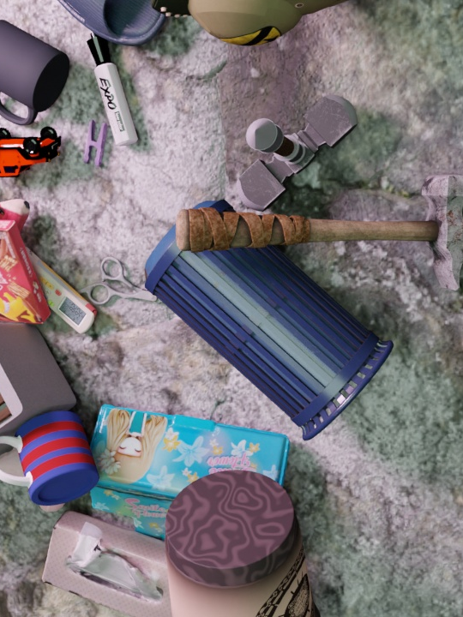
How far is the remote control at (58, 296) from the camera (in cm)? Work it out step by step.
Opposite edges: (28, 252), (96, 313)
Actual size parallel to the image plane ≈ 10.8 cm
Size in the image = √((96 - 28)² + (313 - 252)²) = 91 px
Focal length ≈ 790 px
Distance from the camera = focal length · actual size / size in the image = 790 · 10.8 / 91 = 93.8 cm
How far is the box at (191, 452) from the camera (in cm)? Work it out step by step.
Opposite edges: (91, 449), (284, 476)
Actual size parallel to the image plane ≈ 22.6 cm
Size in the image = √((284 - 91)² + (476 - 449)²) = 195 px
Distance from the camera = focal length · actual size / size in the image = 790 · 22.6 / 195 = 91.6 cm
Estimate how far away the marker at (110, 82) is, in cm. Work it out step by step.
Opposite edges: (94, 33), (127, 145)
Actual size parallel to the image plane ≈ 13.0 cm
Size in the image = √((127 - 94)² + (145 - 33)²) = 117 px
Distance from the camera = focal length · actual size / size in the image = 790 · 13.0 / 117 = 87.8 cm
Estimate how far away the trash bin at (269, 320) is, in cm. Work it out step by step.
Opposite edges: (173, 228), (354, 399)
Actual size parallel to the image plane ≈ 26.5 cm
Size in the image = √((354 - 173)² + (399 - 228)²) = 249 px
Distance from the camera = focal length · actual size / size in the image = 790 · 26.5 / 249 = 84.1 cm
